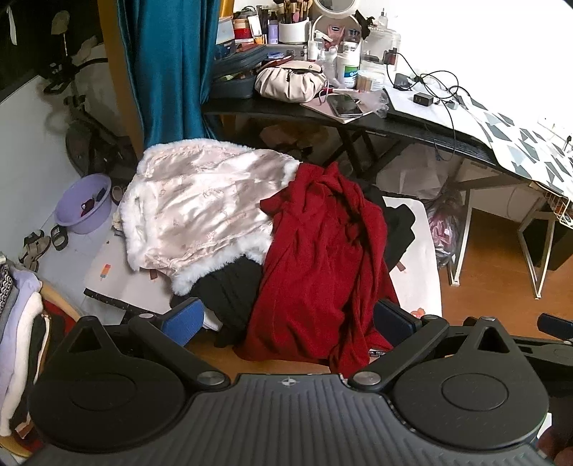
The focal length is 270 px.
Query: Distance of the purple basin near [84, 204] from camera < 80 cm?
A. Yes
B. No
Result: B
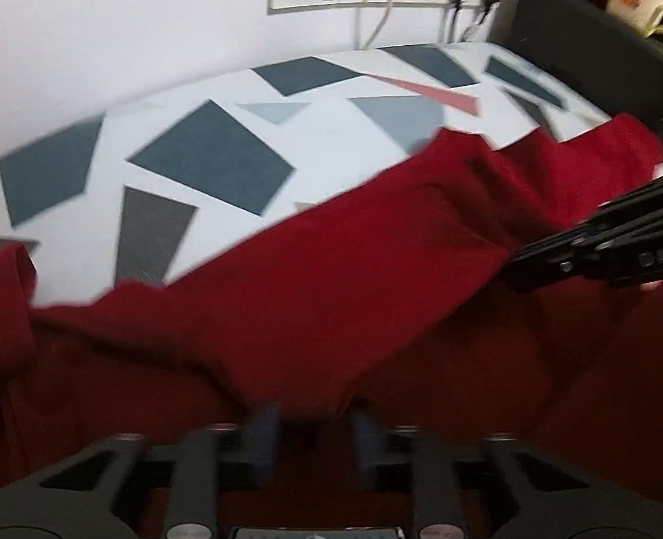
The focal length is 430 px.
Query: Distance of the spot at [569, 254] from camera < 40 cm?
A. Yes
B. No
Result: A
